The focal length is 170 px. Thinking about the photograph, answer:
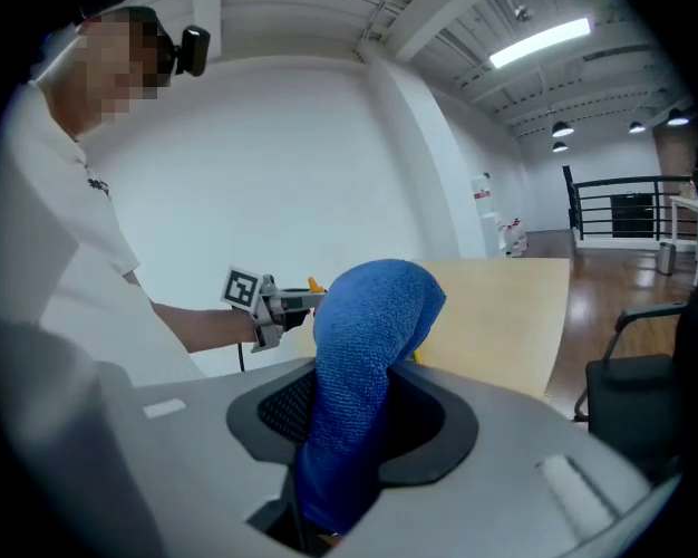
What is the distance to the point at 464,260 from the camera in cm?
86.2

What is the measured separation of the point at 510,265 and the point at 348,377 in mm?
912

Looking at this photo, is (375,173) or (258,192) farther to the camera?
(375,173)

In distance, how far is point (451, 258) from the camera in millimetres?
1273

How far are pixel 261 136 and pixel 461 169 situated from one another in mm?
1598

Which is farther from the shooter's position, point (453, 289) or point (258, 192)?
point (258, 192)

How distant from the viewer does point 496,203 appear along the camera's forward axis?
77.88 inches

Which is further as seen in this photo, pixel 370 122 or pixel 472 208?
pixel 472 208

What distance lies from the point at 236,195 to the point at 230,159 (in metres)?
0.24

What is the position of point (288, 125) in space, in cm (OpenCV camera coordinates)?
(-39.4, -97.6, 81.8)

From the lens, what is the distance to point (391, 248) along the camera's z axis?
119.8cm

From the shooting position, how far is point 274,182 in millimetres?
834

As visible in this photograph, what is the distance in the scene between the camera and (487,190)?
4.558 feet

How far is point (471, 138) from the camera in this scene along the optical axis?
1.73m

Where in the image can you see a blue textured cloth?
(368, 361)

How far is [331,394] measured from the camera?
77 mm

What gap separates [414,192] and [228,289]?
147.1 cm

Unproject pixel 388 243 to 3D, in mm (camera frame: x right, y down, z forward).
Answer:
(286, -254, 1182)
